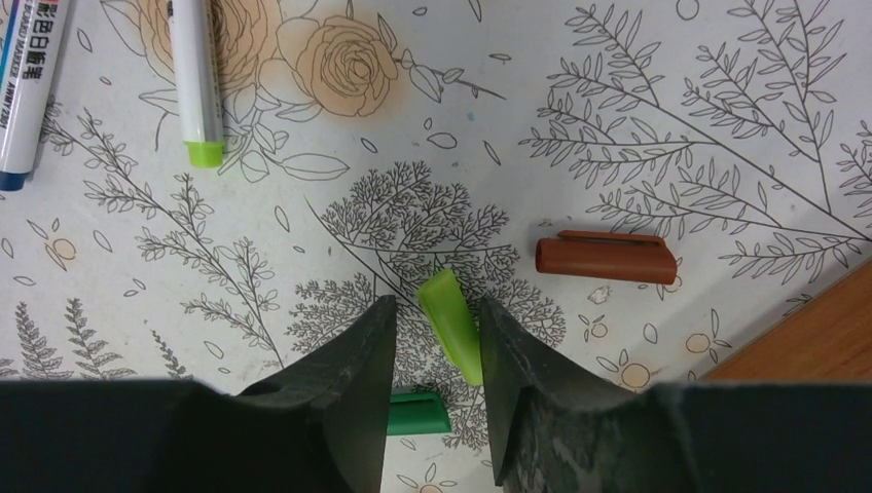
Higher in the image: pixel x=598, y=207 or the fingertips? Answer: pixel x=598, y=207
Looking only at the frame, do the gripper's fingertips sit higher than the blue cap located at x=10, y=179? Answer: no
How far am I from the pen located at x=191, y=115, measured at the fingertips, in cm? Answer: 9
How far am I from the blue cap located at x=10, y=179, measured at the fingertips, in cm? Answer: 13
